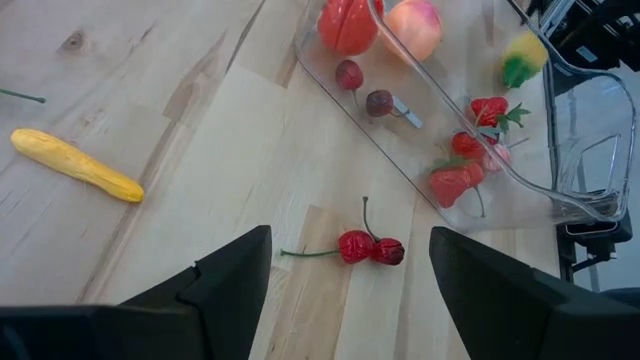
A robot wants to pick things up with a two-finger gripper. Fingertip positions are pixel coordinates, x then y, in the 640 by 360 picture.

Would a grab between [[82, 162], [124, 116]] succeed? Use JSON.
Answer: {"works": false, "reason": "finger_hits_object"}

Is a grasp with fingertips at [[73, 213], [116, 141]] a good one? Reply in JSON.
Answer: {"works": true}

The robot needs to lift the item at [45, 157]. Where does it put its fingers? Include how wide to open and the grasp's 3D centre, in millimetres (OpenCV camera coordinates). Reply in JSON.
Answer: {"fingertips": [[61, 196], [104, 143]], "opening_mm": 36, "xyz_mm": [-129, -8, 173]}

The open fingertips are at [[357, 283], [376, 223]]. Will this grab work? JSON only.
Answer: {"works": true}

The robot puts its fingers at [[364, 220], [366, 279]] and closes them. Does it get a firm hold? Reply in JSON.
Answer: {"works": true}

